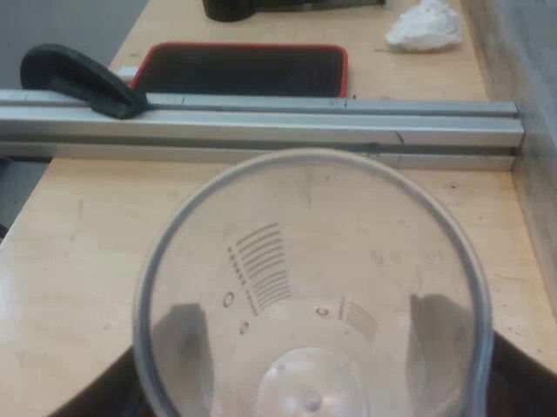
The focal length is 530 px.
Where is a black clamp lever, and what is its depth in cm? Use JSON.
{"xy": [78, 78], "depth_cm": 31.5}
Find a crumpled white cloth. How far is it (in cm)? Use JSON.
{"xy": [426, 25], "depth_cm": 40.5}
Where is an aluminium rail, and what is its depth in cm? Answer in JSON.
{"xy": [305, 130], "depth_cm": 31.1}
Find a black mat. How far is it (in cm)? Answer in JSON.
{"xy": [244, 69], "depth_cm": 38.1}
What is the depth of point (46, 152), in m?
0.334
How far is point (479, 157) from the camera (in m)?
0.311
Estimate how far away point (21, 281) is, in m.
0.274
